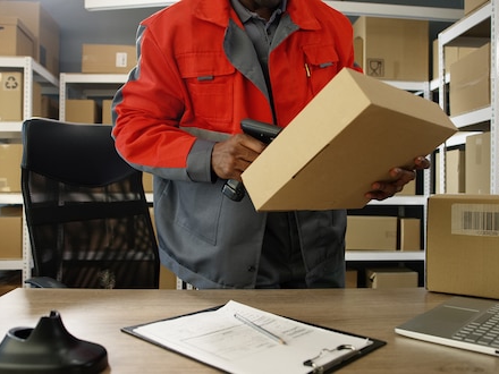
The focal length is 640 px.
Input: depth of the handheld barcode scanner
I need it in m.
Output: 1.43
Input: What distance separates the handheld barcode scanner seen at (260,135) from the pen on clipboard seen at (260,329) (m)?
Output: 0.45
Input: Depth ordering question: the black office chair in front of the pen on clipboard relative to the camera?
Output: No
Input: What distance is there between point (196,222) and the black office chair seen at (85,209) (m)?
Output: 0.48
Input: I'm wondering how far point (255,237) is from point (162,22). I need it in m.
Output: 0.65
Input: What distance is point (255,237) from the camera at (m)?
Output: 1.68
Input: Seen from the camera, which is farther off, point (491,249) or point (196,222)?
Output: point (196,222)
